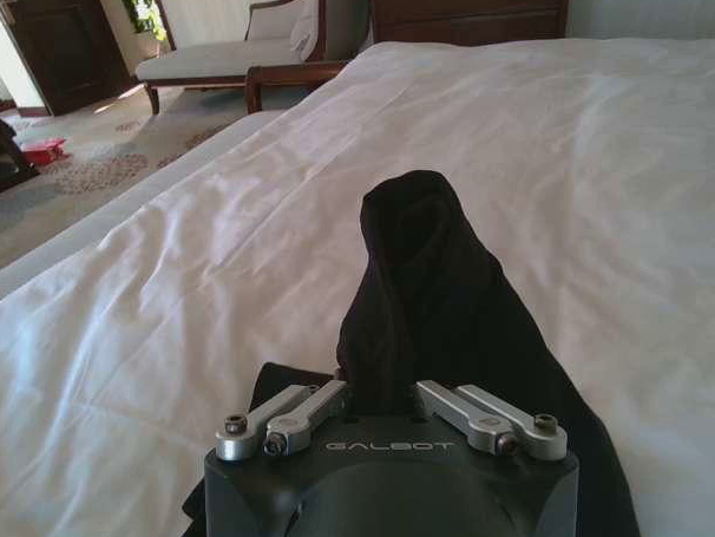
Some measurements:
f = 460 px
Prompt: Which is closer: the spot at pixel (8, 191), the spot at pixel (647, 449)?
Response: That's the spot at pixel (647, 449).

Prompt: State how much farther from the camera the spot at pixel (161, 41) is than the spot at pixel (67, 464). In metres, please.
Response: Around 4.33 meters deeper.

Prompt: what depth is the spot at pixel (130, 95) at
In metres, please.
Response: It's roughly 4.42 meters from the lens.

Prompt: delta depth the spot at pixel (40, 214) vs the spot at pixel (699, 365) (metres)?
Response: Looks like 2.05 meters.

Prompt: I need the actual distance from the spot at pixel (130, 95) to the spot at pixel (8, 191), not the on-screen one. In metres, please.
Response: That's roughly 2.07 meters.

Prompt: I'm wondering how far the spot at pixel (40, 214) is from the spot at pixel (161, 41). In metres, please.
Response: 3.09 meters or so.

